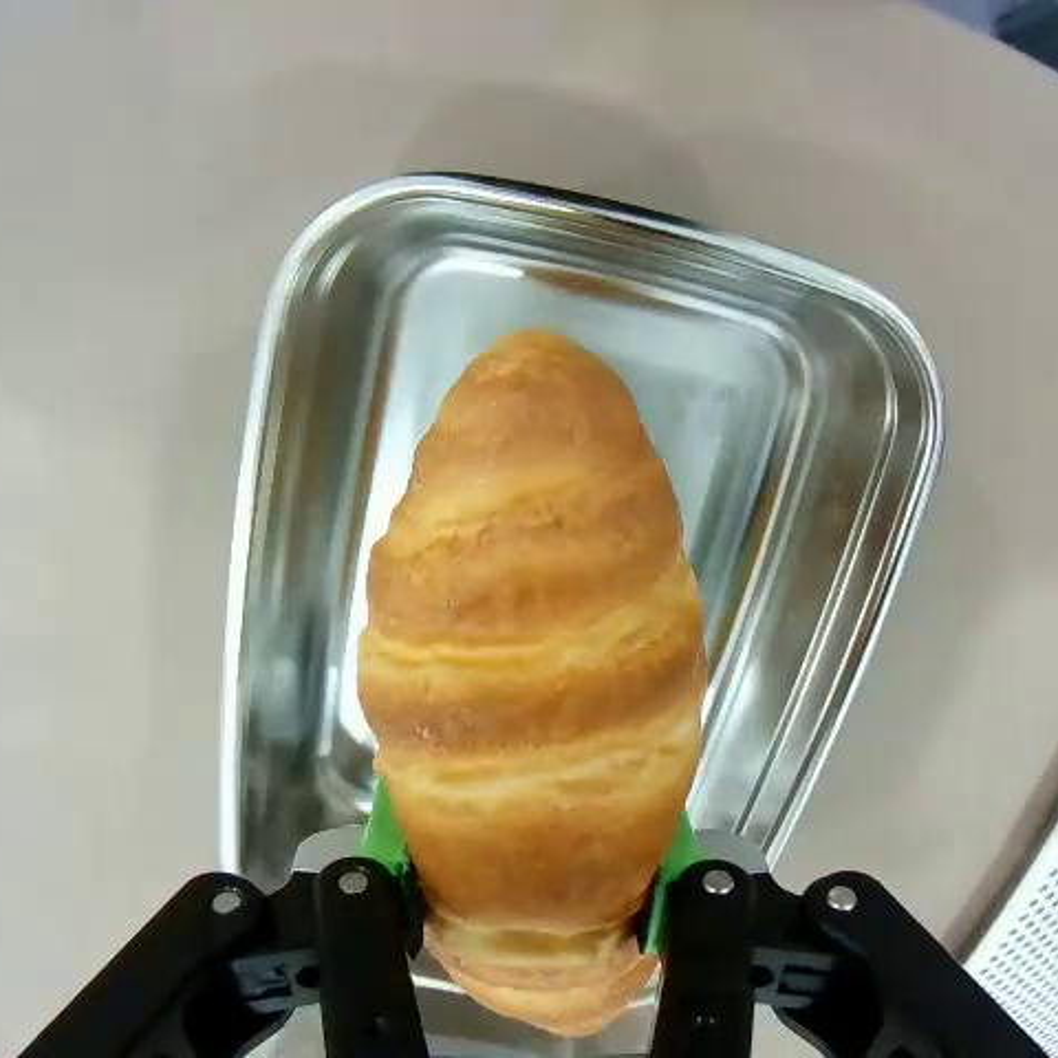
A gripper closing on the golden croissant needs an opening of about 50mm.
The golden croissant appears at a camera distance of 102mm.
